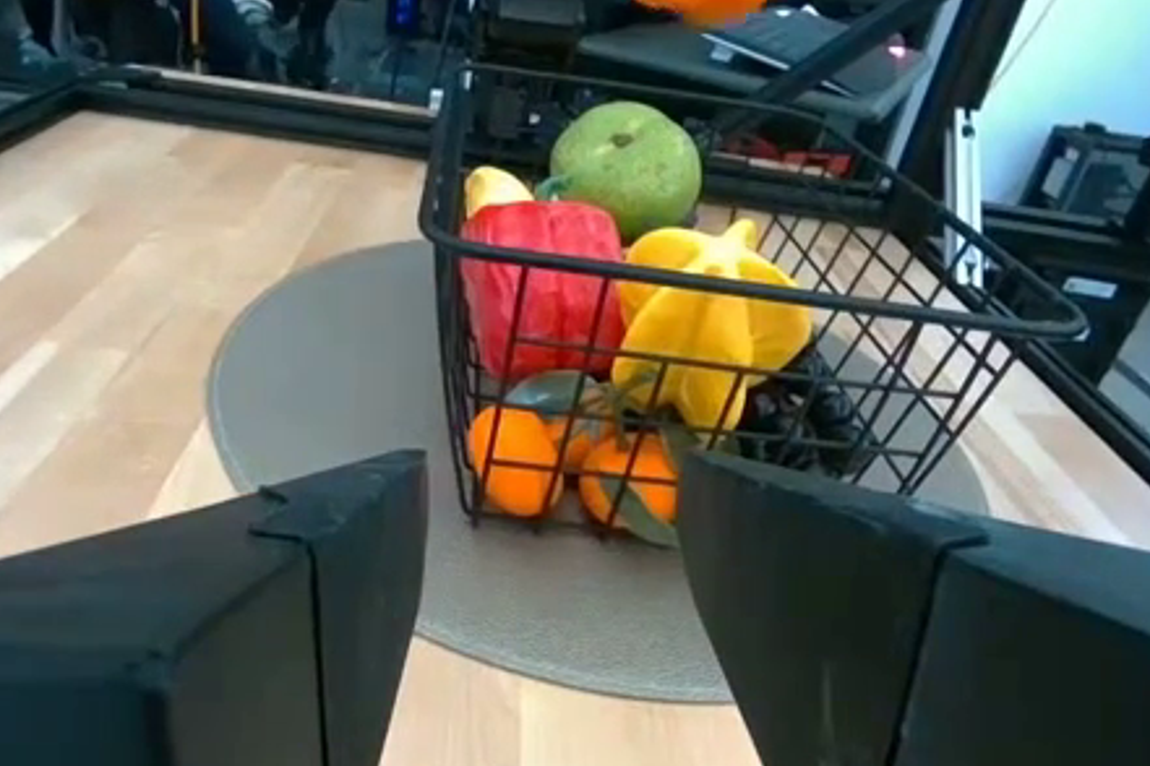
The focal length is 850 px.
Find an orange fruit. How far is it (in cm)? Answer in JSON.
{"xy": [517, 467], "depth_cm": 31.8}
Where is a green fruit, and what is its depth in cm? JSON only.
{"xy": [621, 155], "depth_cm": 44.5}
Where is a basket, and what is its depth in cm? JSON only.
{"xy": [872, 444], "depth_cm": 38.3}
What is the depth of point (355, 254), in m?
0.54
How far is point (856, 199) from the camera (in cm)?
76.5
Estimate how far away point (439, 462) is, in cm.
36.7
